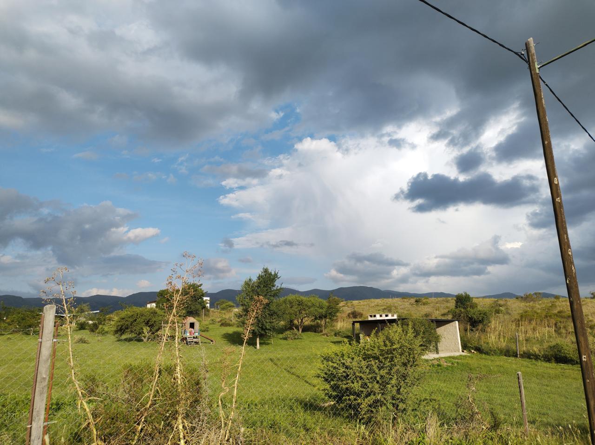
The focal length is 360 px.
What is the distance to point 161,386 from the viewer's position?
4.77 meters

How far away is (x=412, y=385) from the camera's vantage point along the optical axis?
24.6ft

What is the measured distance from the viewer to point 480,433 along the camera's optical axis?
20.7ft

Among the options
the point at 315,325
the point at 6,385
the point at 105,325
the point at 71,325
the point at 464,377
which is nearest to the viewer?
the point at 71,325

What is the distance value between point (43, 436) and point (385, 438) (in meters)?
4.85

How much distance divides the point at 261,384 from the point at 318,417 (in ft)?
24.3

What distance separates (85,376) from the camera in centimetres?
765

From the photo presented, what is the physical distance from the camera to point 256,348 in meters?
29.0

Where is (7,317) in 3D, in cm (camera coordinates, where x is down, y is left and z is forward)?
(340, 1040, 1288)

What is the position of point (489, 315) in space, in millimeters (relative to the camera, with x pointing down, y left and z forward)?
(8517, -17697, 33062)

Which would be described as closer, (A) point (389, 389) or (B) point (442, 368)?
(A) point (389, 389)

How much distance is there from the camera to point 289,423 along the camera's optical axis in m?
7.28

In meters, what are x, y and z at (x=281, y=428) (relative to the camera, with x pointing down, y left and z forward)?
(3.87, 0.29, 6.74)

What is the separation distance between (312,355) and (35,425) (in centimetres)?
1996

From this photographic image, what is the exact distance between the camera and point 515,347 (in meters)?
25.8

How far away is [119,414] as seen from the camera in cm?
487

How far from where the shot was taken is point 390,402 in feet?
23.6

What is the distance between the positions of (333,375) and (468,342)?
25630 millimetres

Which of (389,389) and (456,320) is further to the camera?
(456,320)

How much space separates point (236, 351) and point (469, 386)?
200 inches

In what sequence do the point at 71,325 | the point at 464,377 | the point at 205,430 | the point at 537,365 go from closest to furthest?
the point at 71,325
the point at 205,430
the point at 464,377
the point at 537,365

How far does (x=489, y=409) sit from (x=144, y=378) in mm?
7477

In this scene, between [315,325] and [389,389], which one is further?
[315,325]
